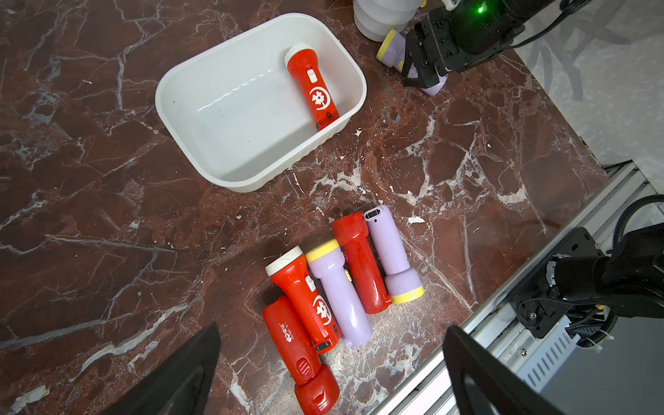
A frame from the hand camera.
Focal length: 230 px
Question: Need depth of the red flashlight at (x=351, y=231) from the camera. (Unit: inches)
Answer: 11.7 inches

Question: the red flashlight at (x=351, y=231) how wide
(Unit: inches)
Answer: 1.4 inches

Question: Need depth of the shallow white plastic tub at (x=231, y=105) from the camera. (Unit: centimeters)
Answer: 34.3 centimeters

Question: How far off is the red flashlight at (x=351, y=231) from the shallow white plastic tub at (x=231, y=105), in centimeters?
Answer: 24.5 centimeters

